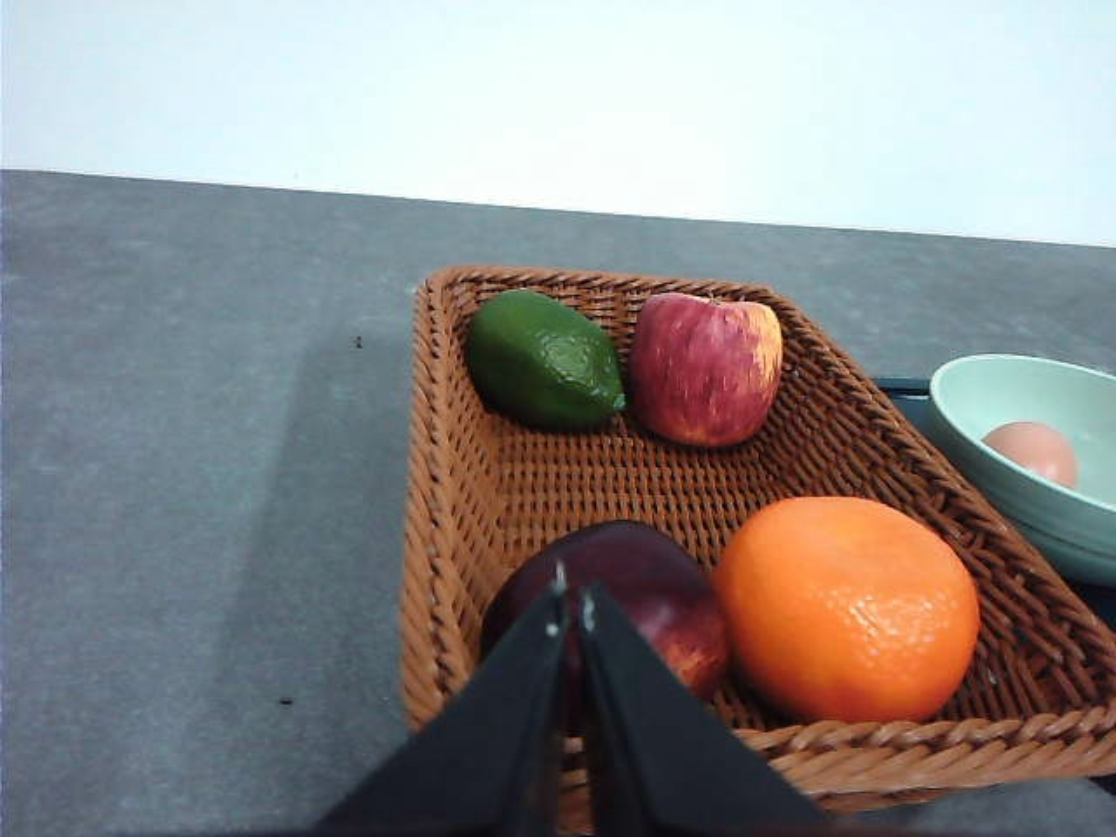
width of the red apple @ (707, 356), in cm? Around 6.8 cm, I'd say.
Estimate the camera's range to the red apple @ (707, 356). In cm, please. Estimated at 34.0 cm.
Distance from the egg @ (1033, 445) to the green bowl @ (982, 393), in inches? ~1.7 in
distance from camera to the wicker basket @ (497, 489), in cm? Maybe 33.4 cm.
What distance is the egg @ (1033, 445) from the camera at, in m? Roughly 0.358 m.
